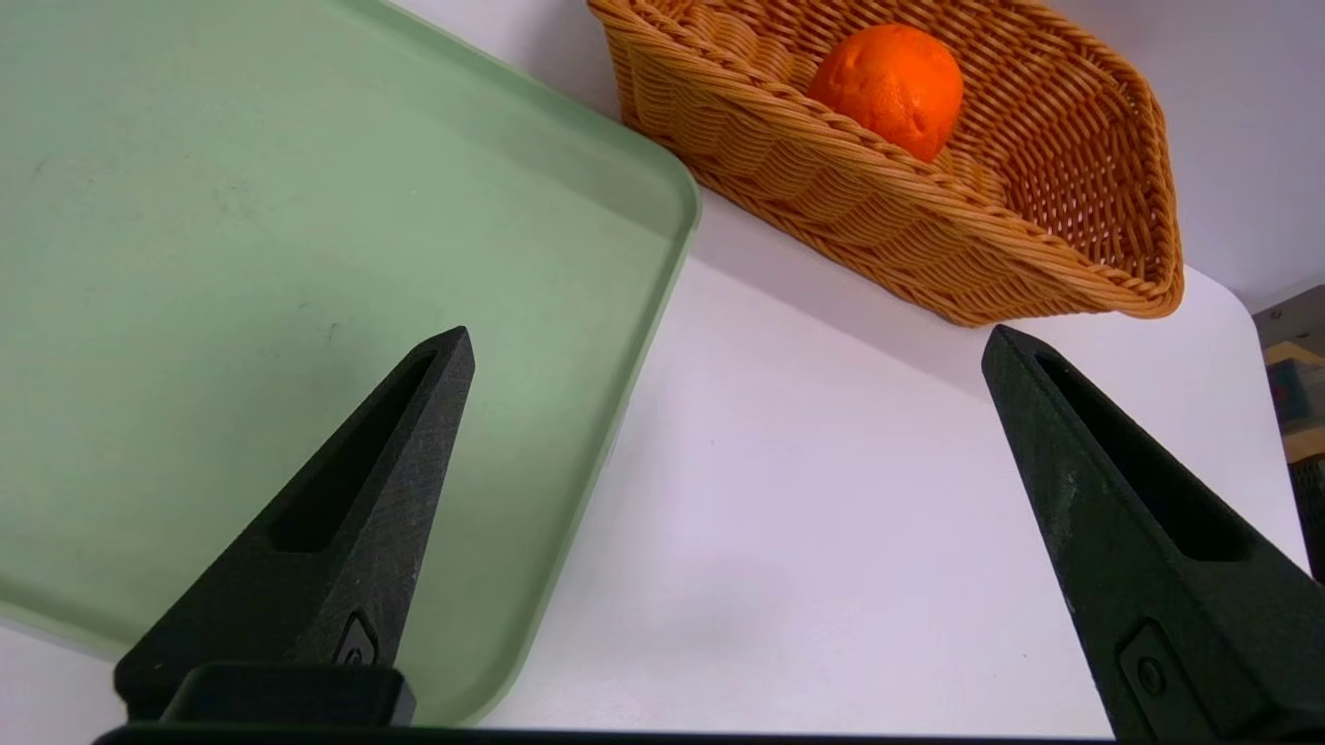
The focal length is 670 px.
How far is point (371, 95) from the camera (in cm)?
29.2
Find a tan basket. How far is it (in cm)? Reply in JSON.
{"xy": [1014, 231], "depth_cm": 26.8}
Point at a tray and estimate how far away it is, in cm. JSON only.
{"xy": [301, 189], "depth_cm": 26.2}
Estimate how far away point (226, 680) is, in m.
0.055
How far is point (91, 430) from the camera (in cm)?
20.4
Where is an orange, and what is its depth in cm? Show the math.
Pixel: (890, 73)
Edge pixels: (836, 47), (956, 115)
Size in pixels = sqrt((956 - 836)^2 + (115 - 47)^2) = 138 px
Physical size ≈ 6.4 cm
Distance = focal length * physical size / size in pixels = 670 * 6.4 / 138 = 31.1 cm
